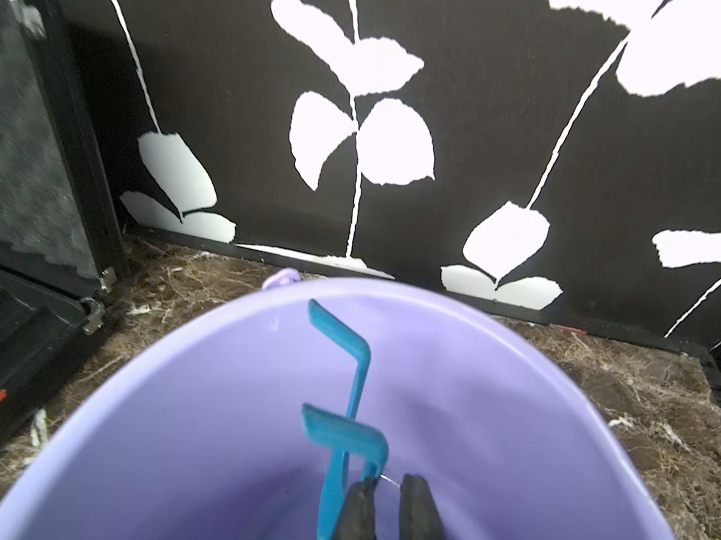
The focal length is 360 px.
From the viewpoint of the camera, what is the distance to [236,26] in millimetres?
301

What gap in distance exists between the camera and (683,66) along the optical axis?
0.25 metres

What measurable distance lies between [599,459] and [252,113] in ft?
1.15

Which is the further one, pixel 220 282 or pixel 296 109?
pixel 220 282

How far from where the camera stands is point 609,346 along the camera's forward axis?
379 mm

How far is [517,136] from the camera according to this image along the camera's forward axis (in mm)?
306

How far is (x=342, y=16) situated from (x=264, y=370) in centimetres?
24.6

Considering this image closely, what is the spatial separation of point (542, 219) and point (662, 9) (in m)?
0.17

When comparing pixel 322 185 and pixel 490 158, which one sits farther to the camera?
pixel 322 185

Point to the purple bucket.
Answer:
(182, 456)

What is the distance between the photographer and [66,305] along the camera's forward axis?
1.064 feet

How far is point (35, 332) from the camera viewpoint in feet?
1.07

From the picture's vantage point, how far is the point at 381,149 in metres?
0.34

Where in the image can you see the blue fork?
(362, 367)

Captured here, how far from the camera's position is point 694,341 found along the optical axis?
414 mm

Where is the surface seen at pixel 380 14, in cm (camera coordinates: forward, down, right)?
(27.2, -17.5, 1.6)

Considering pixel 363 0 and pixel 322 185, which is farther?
pixel 322 185

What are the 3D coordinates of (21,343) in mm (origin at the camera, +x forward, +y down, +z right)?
(318, 57, -282)

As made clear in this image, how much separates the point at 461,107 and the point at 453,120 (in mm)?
12
